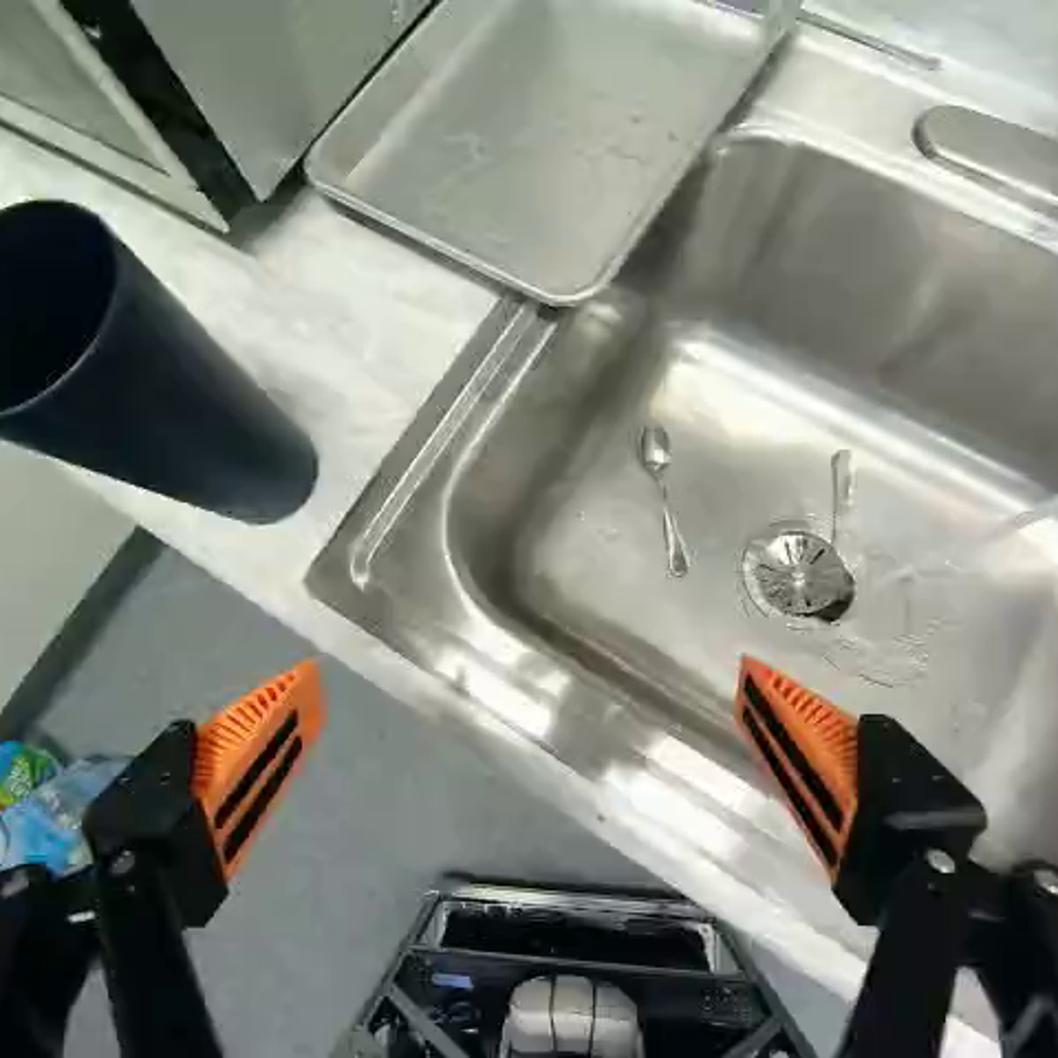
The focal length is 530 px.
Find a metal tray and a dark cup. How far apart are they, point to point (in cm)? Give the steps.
Metal tray: pixel (527, 133), depth ≈ 38.2 cm
Dark cup: pixel (47, 342), depth ≈ 22.6 cm
Difference across the image ≈ 30.1 cm
Depth difference = 38.2 − 22.6 = 15.6 cm
Straight-line distance = √(difference across the image² + depth difference²) = √(30.1² + 15.6²) = 33.9 cm
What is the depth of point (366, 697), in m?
1.11
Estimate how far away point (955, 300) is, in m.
0.40
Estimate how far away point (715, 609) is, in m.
0.51
